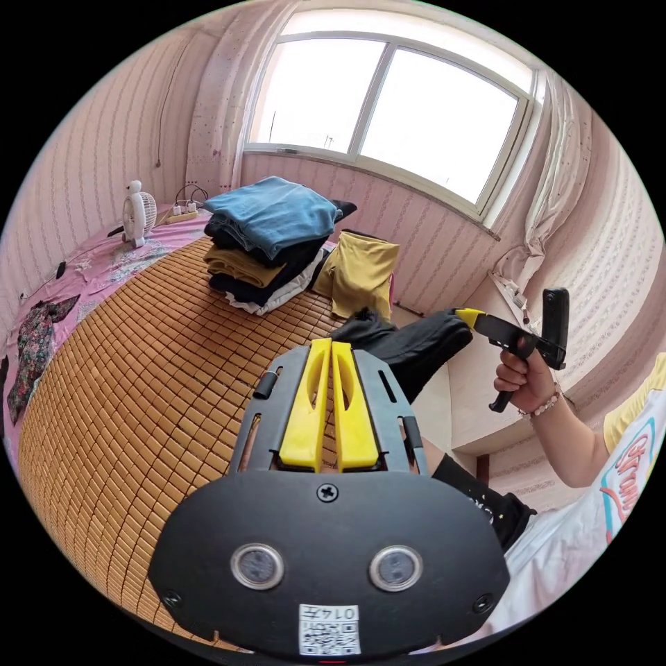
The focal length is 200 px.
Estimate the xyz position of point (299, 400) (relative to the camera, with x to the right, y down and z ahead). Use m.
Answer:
(-0.016, 0.026, 0.080)

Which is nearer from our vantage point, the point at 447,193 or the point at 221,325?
the point at 221,325

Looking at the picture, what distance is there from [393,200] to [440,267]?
0.544 metres

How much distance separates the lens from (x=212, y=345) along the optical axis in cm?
34.8

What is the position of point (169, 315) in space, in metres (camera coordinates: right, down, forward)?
(-0.399, -0.056, 0.364)

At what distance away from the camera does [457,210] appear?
898 mm

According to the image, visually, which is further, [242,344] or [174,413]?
[242,344]

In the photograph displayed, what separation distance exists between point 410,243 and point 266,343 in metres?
1.178

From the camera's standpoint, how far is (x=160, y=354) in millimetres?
300

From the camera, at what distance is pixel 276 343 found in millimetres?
391

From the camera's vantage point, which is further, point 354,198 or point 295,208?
point 354,198

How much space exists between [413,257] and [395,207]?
1.149 feet

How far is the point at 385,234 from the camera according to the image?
3.800 ft

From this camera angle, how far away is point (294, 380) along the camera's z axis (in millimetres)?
88

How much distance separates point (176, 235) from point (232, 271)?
2.064 feet

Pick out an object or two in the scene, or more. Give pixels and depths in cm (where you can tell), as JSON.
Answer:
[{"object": "bamboo mat", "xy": [139, 361]}, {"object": "black shirt", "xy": [416, 343]}, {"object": "small fan", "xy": [139, 211]}, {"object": "mustard garment", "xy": [361, 274], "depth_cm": 50.7}]

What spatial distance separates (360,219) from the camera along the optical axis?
1.136m

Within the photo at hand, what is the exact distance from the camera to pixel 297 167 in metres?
0.978
